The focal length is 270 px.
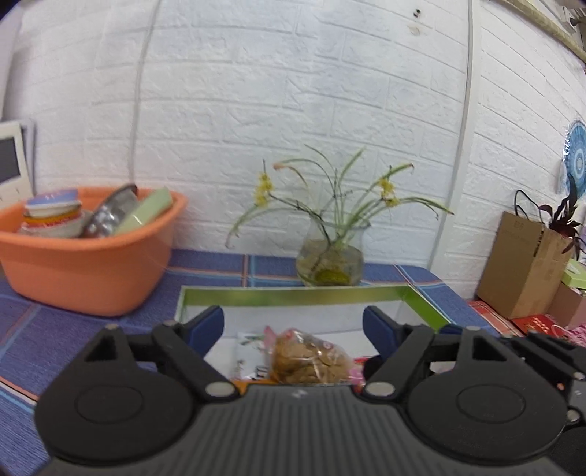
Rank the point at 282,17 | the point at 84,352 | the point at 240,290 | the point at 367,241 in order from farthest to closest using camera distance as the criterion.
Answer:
the point at 367,241 > the point at 282,17 > the point at 240,290 > the point at 84,352

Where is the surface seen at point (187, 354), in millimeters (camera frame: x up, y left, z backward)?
(-34, 35, -74)

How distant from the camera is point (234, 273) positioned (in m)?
0.448

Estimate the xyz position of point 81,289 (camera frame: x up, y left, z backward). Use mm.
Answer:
(-52, 254, -234)

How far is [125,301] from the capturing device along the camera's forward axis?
0.891 feet

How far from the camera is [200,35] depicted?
35.7cm

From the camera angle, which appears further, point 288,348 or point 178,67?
point 178,67

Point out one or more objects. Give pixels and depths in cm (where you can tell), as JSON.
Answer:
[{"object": "glass vase", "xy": [329, 264]}, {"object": "cardboard box", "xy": [523, 264], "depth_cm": 50.5}, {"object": "orange basin", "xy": [87, 256], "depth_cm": 21.5}, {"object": "white packet", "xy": [249, 351]}]

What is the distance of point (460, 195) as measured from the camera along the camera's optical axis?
0.542 meters

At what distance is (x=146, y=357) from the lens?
0.270 ft

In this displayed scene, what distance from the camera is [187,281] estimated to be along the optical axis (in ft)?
1.302

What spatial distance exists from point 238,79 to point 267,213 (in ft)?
0.837

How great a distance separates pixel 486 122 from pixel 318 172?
0.434m

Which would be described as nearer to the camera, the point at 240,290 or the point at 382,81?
the point at 240,290

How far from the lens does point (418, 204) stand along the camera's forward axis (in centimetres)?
54.3

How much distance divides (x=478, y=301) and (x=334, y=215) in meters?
0.516

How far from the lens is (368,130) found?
1.547 ft

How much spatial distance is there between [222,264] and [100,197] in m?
0.282
